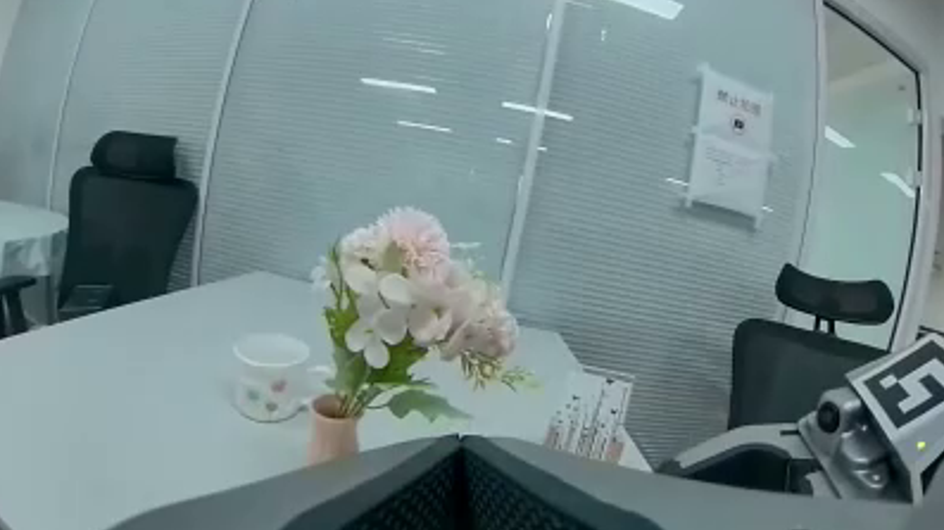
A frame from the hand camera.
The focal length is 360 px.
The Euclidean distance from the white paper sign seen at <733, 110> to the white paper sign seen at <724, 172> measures 0.230 m.
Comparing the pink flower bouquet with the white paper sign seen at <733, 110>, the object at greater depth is the white paper sign.
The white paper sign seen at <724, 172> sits 1.074 m from the camera.
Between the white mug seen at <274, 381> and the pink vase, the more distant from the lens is the white mug.
